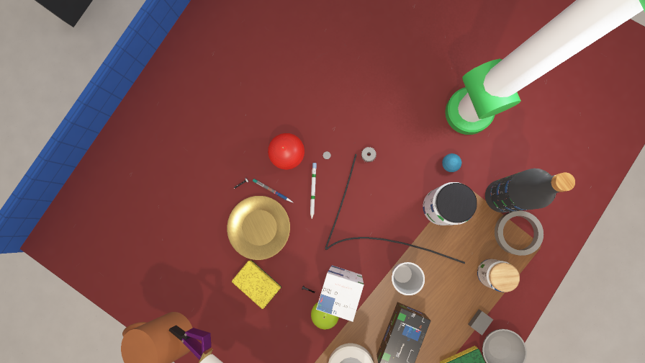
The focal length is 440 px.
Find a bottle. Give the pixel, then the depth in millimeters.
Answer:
(527, 190), 788 millimeters

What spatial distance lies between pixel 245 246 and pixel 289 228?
110 millimetres

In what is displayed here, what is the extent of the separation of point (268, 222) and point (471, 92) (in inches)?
20.73

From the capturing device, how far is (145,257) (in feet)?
3.412

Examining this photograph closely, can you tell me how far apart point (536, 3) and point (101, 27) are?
1.714m

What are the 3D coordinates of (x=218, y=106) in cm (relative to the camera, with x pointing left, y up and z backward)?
(25.5, 18.3, -106.8)

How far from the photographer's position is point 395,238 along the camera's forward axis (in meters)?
1.004

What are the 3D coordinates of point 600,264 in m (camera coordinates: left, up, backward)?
(-1.046, -0.313, -1.642)

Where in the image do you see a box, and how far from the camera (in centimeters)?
(340, 293), 81.8 centimeters

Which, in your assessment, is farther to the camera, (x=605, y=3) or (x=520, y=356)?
(x=520, y=356)

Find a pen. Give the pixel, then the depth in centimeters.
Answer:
(271,190), 102.9 centimeters

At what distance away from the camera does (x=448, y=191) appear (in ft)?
2.812

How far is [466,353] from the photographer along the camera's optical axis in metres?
0.945

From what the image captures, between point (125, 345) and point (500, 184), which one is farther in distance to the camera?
point (500, 184)

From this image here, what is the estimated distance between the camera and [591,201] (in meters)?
0.983

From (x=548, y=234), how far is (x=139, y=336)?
0.881m

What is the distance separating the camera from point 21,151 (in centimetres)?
185.2

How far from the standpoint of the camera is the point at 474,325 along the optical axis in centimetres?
94.8

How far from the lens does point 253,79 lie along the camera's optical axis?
1070 millimetres

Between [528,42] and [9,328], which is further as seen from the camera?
[9,328]
